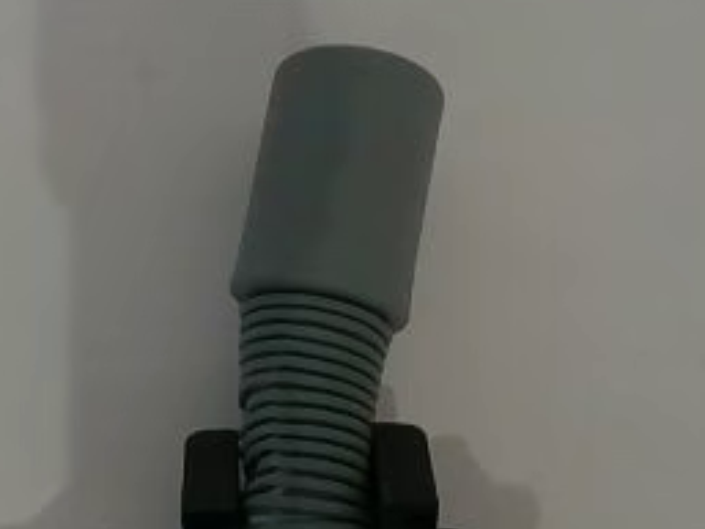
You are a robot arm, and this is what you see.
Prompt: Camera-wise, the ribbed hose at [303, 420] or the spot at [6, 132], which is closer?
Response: The ribbed hose at [303, 420].

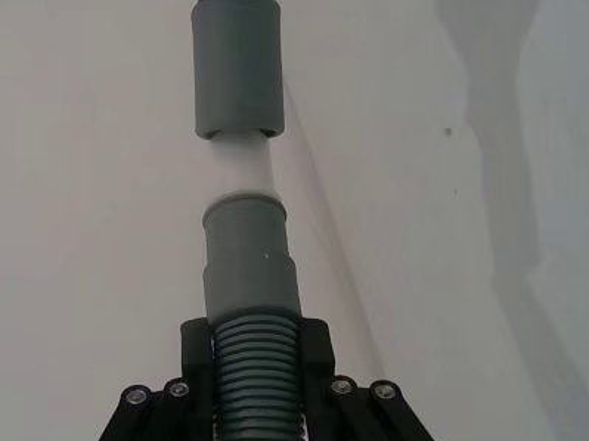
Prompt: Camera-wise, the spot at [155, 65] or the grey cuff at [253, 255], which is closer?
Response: The grey cuff at [253, 255].

